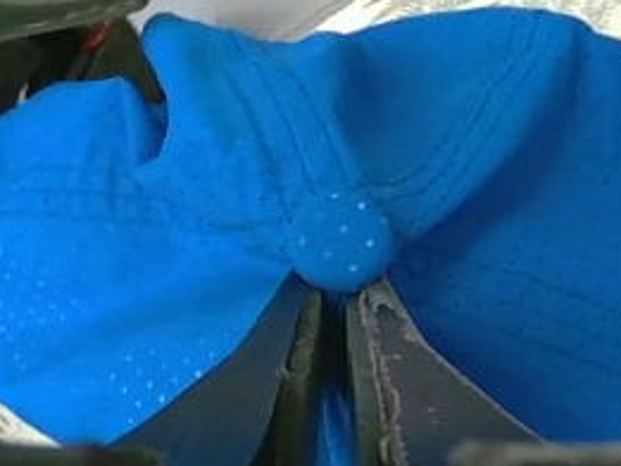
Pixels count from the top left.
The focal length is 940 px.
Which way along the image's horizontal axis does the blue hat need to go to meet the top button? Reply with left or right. left
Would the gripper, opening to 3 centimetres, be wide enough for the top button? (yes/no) yes
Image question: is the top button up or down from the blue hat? down
